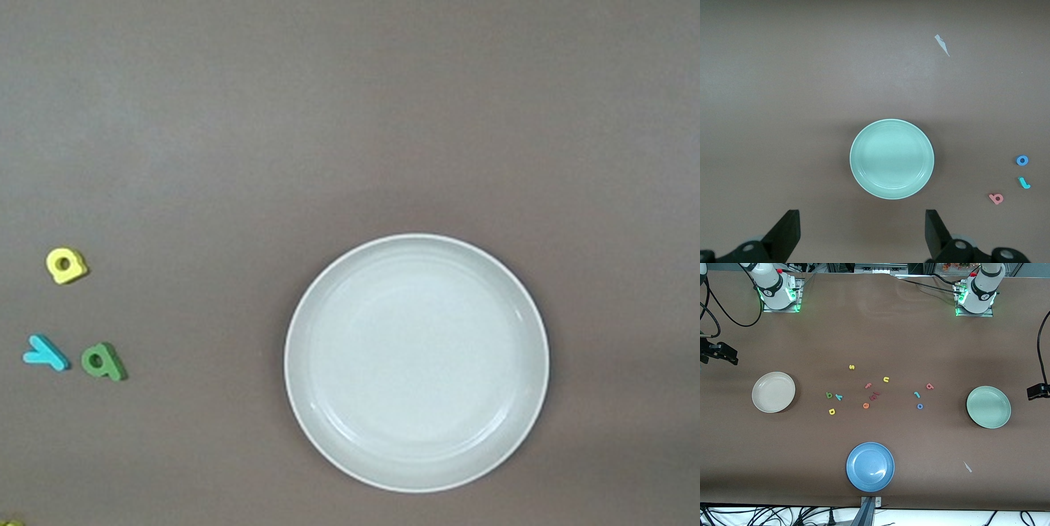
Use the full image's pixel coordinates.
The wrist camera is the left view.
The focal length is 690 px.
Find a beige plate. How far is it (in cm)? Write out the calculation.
Location: (418, 359)
Edges: (283, 364), (549, 364)
Size in the image = 549 - 283 = 266 px
Physical size ≈ 20.0 cm
Distance = focal length * physical size / size in the image = 690 * 20.0 / 266 = 51.9 cm
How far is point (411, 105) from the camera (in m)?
0.508
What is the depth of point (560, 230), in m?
0.520
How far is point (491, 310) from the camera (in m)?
0.525
